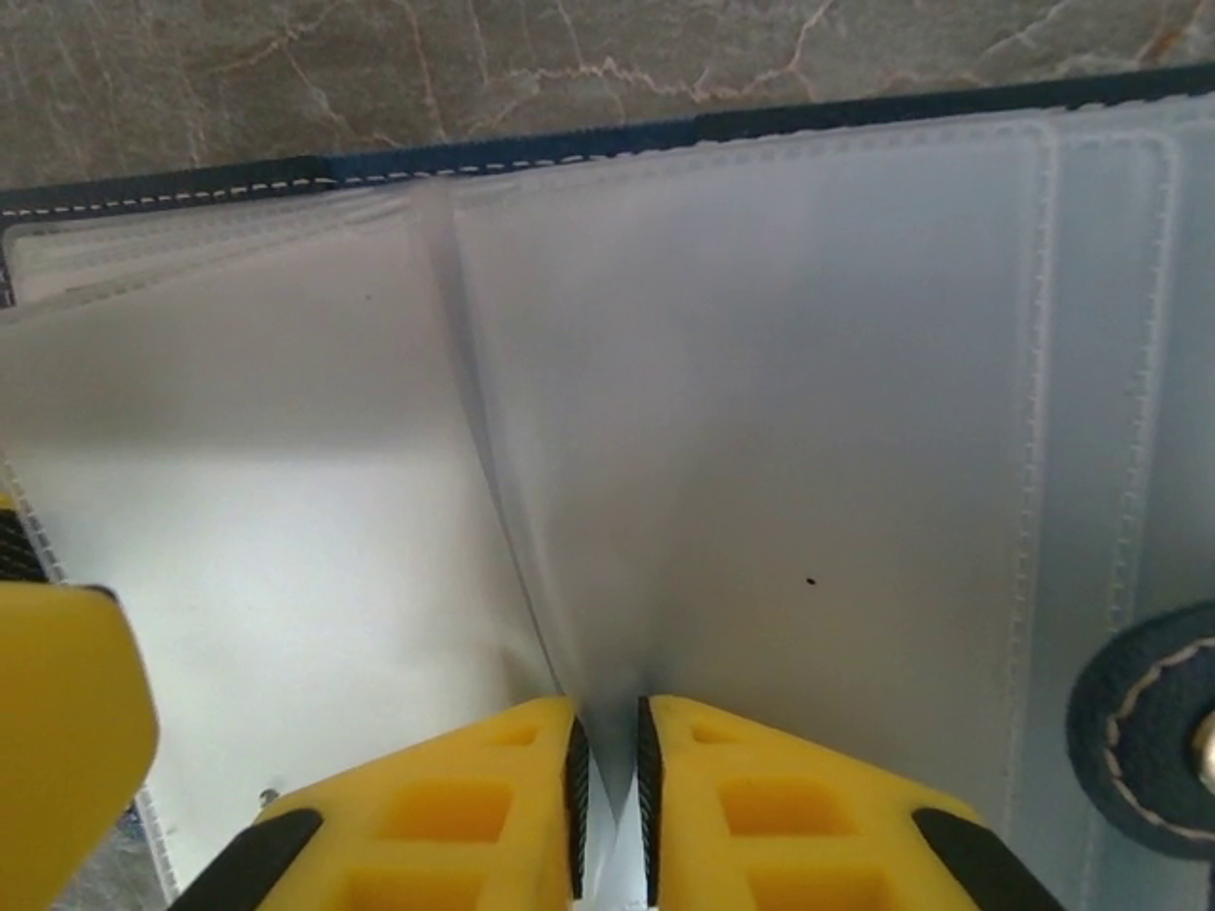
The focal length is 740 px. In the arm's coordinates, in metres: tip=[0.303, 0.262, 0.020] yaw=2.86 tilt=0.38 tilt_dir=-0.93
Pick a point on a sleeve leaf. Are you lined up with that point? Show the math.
Sleeve leaf: pixel (515, 515)
Where the gripper would land: (618, 728)
Offset right in the picture ≈ -0.011 m
Offset up in the picture ≈ 0.029 m
Picture right, in the arm's axes = (cos(yaw), sin(yaw)) = (cos(2.86), sin(2.86)) = (-0.961, 0.278)
Picture up, in the arm's axes = (-sin(yaw), cos(yaw)) = (-0.278, -0.961)
Move = offset right · picture right + offset up · picture up = -0.011 · (-0.961, 0.278) + 0.029 · (-0.278, -0.961) = (0.003, -0.031) m
Target = tip + move = (0.303, 0.262) + (0.003, -0.031) = (0.306, 0.231) m
Distance to move = √(0.003² + (-0.031)²) = 0.031 m
Lined up (within 0.02 m)? 0.031 ≥ 0.02, so no
